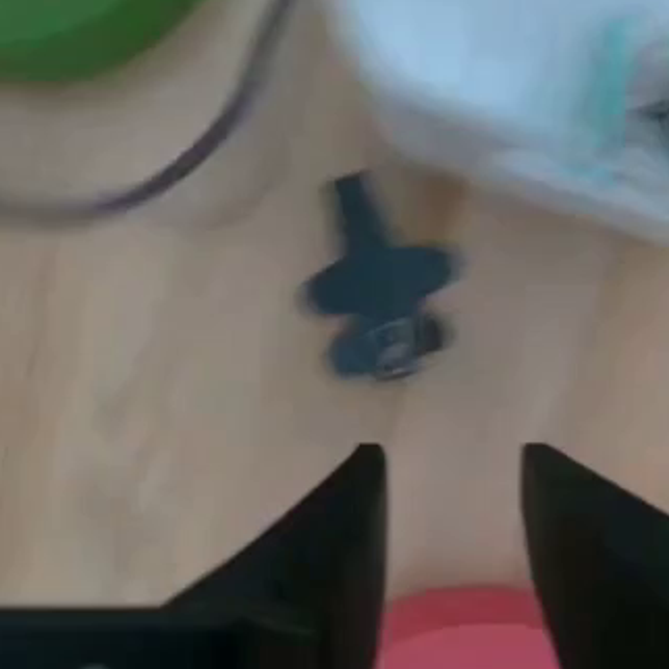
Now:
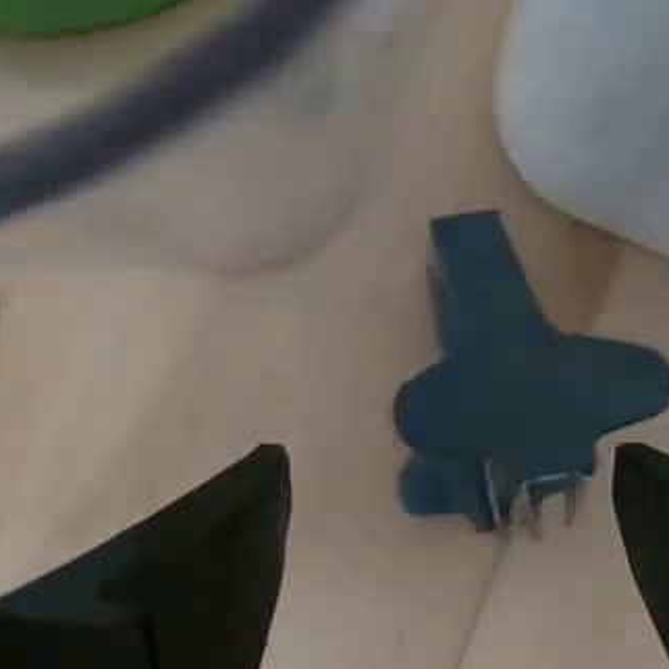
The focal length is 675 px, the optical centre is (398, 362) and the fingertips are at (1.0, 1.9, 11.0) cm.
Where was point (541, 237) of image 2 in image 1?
[404, 183]
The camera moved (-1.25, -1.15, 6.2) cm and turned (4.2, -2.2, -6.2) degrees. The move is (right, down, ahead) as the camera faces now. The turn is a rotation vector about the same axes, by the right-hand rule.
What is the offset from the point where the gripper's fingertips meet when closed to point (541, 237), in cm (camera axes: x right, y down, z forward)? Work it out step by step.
Same point in image 1: (404, 183)
Lens distortion: small
Without the rotation = (404, 183) rotated by (-4.2, 2.2, 6.2) degrees = (446, 238)
Disparity in x = 446 − 541 = -95 px
Pixels from centre = 446 − 398 = 48 px
Depth = (focal length × move right − pixels from centre × move ahead) ÷ disparity = (675 × (-1.25) − 48 × 6.2) ÷ (-95) = (-843.75 − 297.6) ÷ (-95) = -1141.35 ÷ (-95) = 12.0 cm
Right of the camera = (x − centre x) × depth ÷ focal length = (541 − 398) × 12.0 ÷ 675 = 2.5 cm
Down from the camera = (y − centre y) × depth ÷ focal length = (237 − 362) × 12.0 ÷ 675 = -2.2 cm
From the fingertips = (right, down, depth) − fingertips = (2.5, -2.2, 12.0) − (1.0, 1.9, 11.0) = (1.5, -4.1, 1.0) cm
Between the fingers? no
